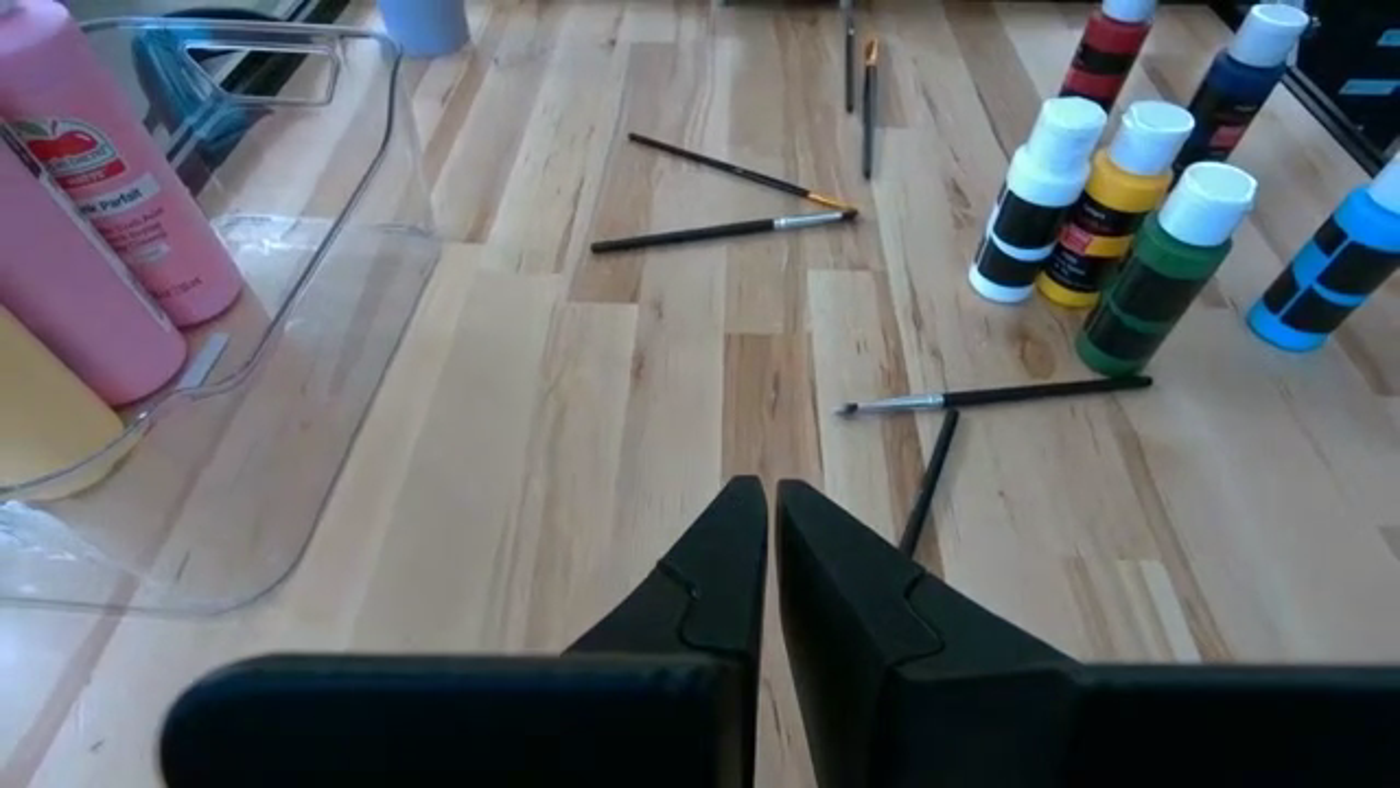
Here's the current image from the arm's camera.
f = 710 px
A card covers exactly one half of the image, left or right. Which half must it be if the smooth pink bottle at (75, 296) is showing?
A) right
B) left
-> A
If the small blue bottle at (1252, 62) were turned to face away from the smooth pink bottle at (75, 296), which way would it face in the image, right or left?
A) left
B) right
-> B
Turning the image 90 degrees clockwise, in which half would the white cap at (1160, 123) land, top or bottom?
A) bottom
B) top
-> A
